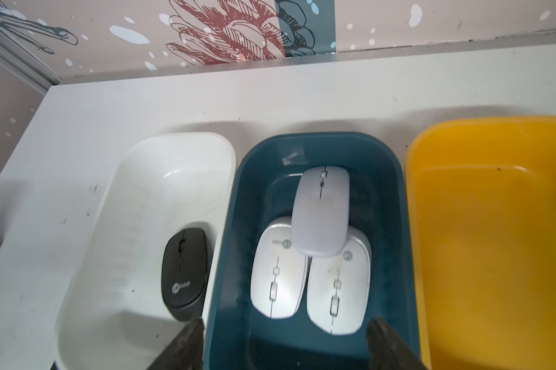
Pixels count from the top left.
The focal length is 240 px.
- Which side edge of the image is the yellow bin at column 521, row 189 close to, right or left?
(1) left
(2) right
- (2) right
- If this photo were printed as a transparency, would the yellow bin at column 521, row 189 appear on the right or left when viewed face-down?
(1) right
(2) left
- (2) left
